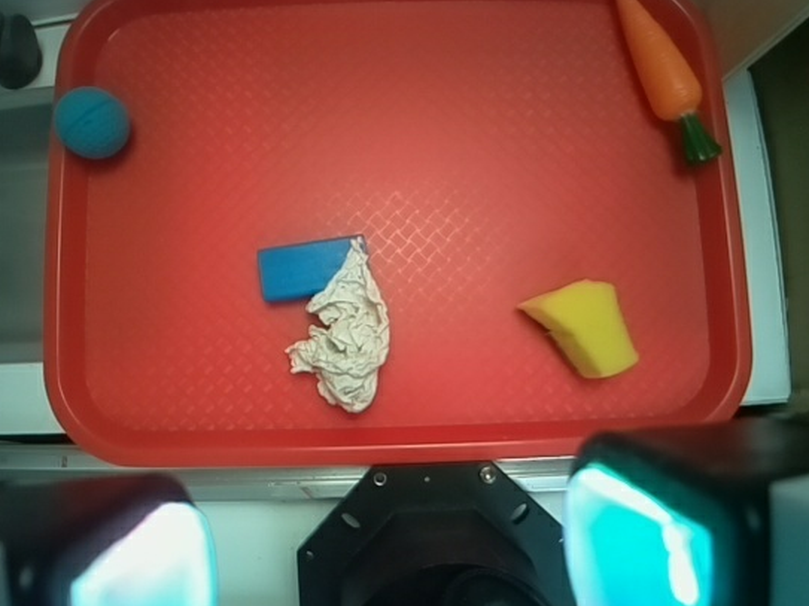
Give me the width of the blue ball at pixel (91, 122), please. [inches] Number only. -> 1.6
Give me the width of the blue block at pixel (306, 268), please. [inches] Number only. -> 1.2
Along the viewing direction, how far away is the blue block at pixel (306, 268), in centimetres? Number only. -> 27.2
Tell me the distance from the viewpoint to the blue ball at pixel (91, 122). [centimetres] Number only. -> 26.0
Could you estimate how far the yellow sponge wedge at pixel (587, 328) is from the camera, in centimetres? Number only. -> 26.8
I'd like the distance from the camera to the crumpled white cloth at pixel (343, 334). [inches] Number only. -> 10.2
